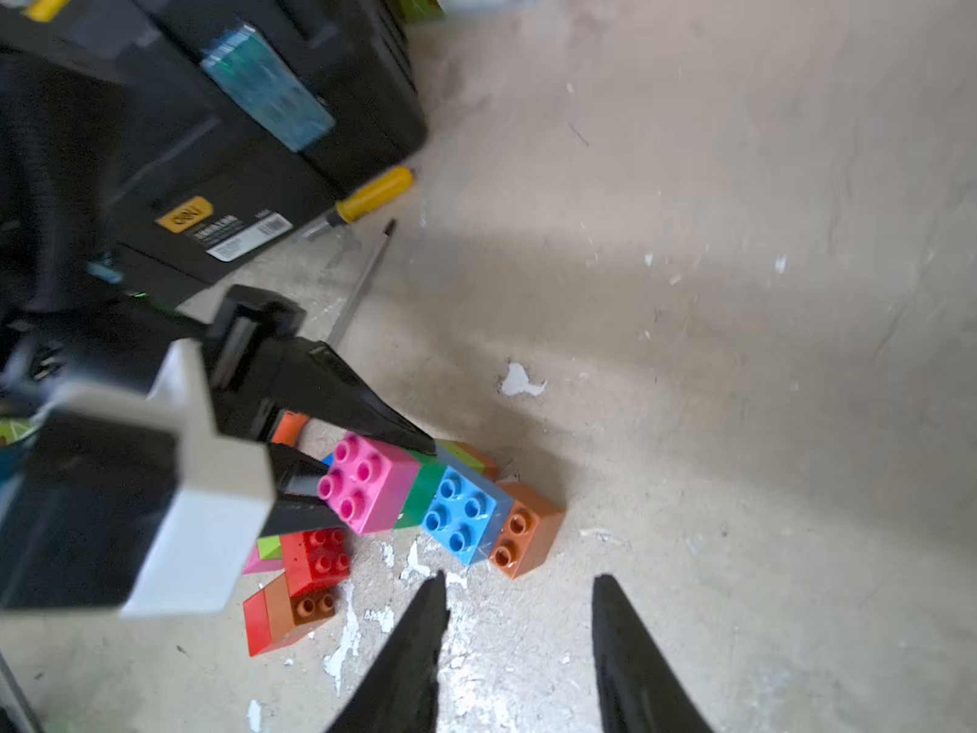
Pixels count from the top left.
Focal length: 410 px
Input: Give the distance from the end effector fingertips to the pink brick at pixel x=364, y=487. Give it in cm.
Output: 10.3 centimeters
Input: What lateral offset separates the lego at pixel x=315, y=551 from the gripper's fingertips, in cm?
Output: Left: 12.9 centimeters
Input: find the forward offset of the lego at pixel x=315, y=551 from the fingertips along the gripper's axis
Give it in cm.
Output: 12.2 centimeters
